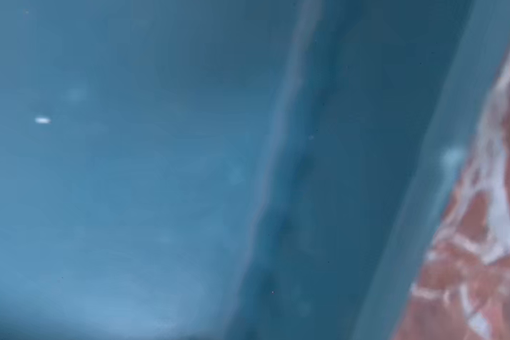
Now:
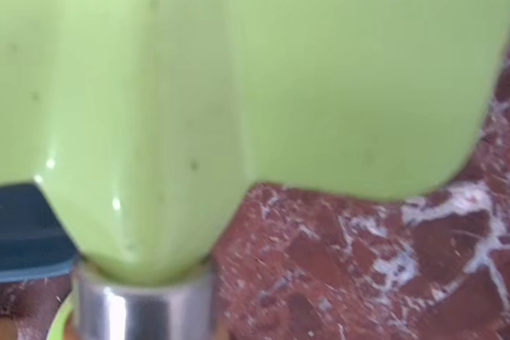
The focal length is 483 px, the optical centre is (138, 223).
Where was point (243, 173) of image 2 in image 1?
moved
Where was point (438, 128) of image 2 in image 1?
moved
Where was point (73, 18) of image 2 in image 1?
moved
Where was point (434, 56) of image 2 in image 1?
moved
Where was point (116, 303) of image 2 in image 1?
moved
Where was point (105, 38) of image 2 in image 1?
moved
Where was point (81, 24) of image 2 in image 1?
moved
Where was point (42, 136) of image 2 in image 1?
moved
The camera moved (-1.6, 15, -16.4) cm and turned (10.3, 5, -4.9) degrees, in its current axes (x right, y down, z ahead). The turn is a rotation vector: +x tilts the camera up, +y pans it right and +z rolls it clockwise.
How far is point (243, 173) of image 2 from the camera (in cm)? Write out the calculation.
Match in image 1: it moved, so can't triangulate
Estimated depth ≈ 5.8 cm
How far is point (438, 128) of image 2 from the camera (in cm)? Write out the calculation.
Match in image 1: it moved, so can't triangulate
Estimated depth ≈ 5.1 cm
